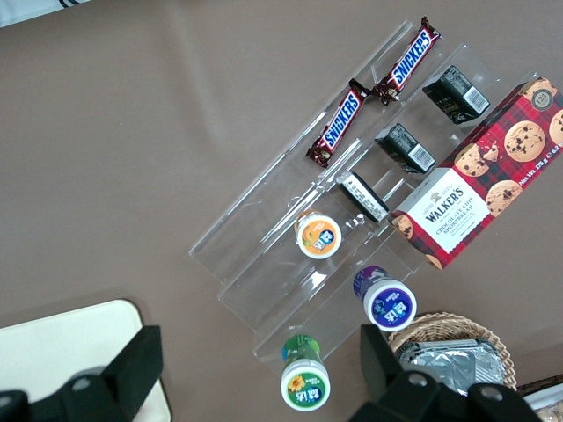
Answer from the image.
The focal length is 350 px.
Need depth of the spot at pixel (x=76, y=263) from the camera. Answer: approx. 57.0cm
Which has more distance from the camera: the spot at pixel (x=465, y=112) or the spot at pixel (x=303, y=173)? Answer: the spot at pixel (x=303, y=173)
camera to the spot at pixel (x=364, y=285) distance pls Answer: approx. 41.7cm
What depth would a depth sensor at the camera report for the spot at pixel (x=299, y=52)? Answer: approx. 55.2cm
What's the range from the camera to the spot at pixel (x=269, y=282)? Answer: approx. 57.6cm
How far off is the spot at pixel (x=139, y=61) from whoever took this picture? Answer: approx. 54.5cm
